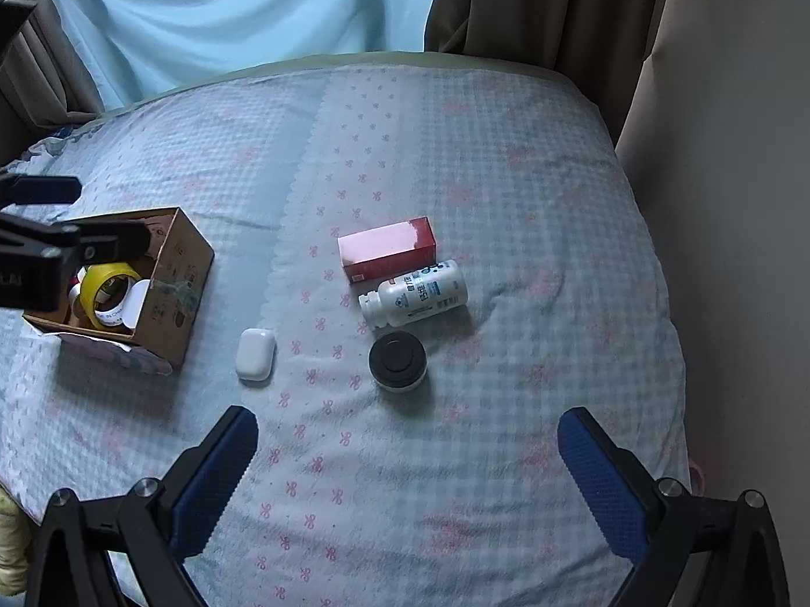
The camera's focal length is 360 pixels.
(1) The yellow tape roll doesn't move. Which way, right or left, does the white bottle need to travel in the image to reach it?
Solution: left
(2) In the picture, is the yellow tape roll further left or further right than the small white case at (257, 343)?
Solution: left
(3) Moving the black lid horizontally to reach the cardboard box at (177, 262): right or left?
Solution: left
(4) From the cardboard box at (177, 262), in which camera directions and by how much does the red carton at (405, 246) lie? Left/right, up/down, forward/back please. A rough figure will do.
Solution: right: 0.26 m; up: 0.01 m; forward: 0.02 m
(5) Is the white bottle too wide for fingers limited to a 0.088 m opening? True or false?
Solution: false
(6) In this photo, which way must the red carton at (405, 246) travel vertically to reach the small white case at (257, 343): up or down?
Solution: down
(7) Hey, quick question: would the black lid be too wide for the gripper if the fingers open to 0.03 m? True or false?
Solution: true
